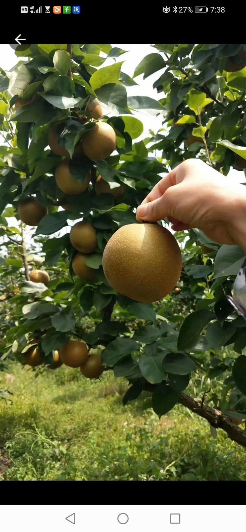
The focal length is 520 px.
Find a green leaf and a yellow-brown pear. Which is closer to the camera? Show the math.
Green leaf: at (62, 101), depth ≈ 98.0 cm
Yellow-brown pear: at (142, 262), depth ≈ 69.1 cm
Compare the depths: 69.1 < 98.0
Closer: yellow-brown pear
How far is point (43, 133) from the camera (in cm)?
110.4
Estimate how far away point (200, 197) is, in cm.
64.7
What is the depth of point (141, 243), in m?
0.697
